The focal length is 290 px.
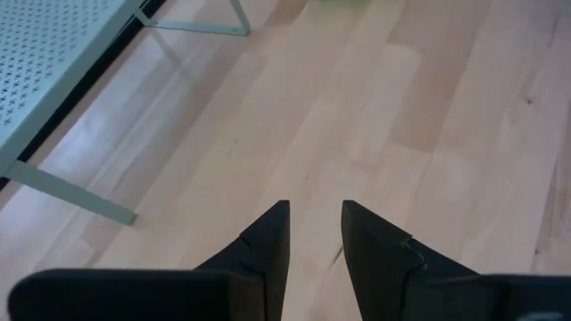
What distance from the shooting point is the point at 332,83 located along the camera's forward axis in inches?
13.88

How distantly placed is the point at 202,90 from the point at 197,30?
0.135 metres

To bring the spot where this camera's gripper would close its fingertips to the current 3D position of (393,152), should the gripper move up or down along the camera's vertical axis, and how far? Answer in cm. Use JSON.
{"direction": "up", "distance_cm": 3.0}

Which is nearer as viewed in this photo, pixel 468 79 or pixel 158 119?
pixel 468 79

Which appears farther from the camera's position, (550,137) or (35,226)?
(35,226)

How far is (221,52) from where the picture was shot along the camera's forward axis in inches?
17.00

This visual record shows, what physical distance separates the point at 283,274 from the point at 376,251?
0.028 meters

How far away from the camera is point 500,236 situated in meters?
0.236

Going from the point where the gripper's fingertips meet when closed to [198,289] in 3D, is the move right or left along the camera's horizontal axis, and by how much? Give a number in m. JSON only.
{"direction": "left", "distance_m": 0.021}

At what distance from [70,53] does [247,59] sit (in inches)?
8.58

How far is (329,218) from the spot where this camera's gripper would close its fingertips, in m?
0.176

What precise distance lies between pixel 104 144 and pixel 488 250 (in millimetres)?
470

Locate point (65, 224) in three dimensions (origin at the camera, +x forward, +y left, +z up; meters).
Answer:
(0.361, 0.281, -0.077)

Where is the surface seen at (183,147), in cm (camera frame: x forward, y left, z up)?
(36.8, 13.4, 2.0)

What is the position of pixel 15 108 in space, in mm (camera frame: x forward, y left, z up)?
(225, 214, 43)

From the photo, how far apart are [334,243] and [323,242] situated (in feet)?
0.033

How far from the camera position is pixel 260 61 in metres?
0.401

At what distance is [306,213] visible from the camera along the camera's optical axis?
28.8cm

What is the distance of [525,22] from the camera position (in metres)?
0.321

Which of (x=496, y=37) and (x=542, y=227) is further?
(x=496, y=37)

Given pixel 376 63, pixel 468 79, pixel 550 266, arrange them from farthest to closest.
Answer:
pixel 376 63
pixel 468 79
pixel 550 266

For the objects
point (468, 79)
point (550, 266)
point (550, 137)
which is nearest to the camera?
point (550, 266)

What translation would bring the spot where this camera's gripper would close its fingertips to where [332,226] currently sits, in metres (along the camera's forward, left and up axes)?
(0.166, -0.032, -0.042)

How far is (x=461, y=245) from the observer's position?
241 mm

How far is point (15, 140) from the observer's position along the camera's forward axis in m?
0.215

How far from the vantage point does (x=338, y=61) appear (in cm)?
36.5

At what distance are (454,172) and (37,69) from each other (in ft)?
1.251
